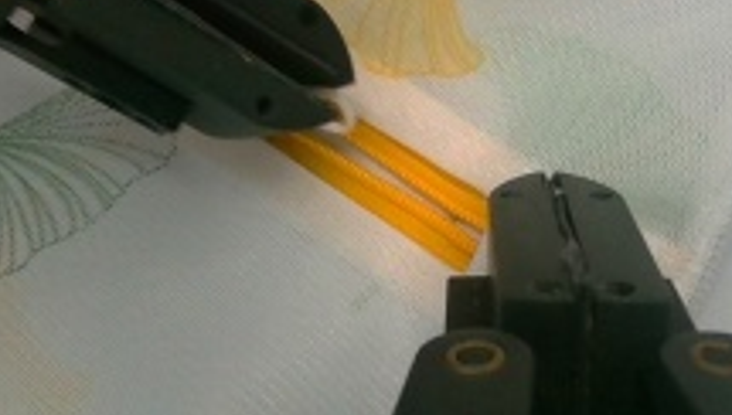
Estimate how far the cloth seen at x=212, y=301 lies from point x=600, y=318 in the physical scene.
0.073 meters
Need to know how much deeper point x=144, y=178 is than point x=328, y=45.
0.022 meters
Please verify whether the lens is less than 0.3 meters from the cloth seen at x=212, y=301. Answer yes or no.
yes
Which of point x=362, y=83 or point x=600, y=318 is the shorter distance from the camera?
point x=600, y=318
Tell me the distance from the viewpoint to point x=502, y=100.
0.118 meters
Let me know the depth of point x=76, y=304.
0.133 meters
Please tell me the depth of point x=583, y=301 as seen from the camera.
0.070 meters
